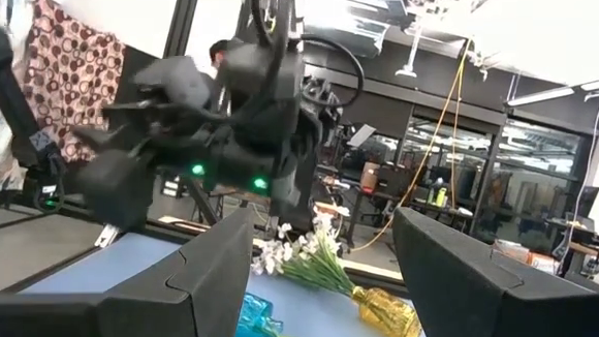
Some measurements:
How distant is the point at (x=79, y=29) from the point at (x=455, y=78) in centimeters? A rough figure will do. 474 centimetres
How distant is the point at (x=174, y=278) from the point at (x=68, y=43) in centimeters? A rough figure will do. 370 centimetres
How distant is the point at (x=238, y=115) from the point at (x=500, y=184) in centimeters? A rough figure will do. 550 centimetres
Which one is more in the foreground, the point at (x=174, y=278) or the point at (x=79, y=29)? the point at (x=174, y=278)
Estimate the camera's range to the point at (x=189, y=26). (in centimeters) A rough figure will do. 76 centimetres
How far is the point at (x=500, y=184) beyond the point at (x=68, y=43) as seen from the camera in centimeters? A rough figure will do. 192 centimetres
Could you estimate how far the point at (x=455, y=78) is from the camera in centimeters? A rough figure will do. 498 centimetres
